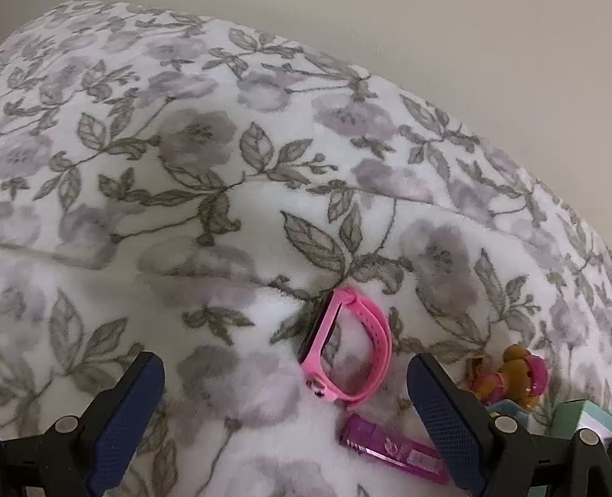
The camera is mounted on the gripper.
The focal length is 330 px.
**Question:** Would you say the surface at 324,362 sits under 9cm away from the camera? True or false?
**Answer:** false

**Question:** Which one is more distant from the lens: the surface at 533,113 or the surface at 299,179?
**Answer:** the surface at 533,113

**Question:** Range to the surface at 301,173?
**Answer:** roughly 24.3cm

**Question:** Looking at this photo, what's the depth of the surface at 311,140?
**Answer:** roughly 26.0cm

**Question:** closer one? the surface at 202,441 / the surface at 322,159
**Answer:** the surface at 202,441

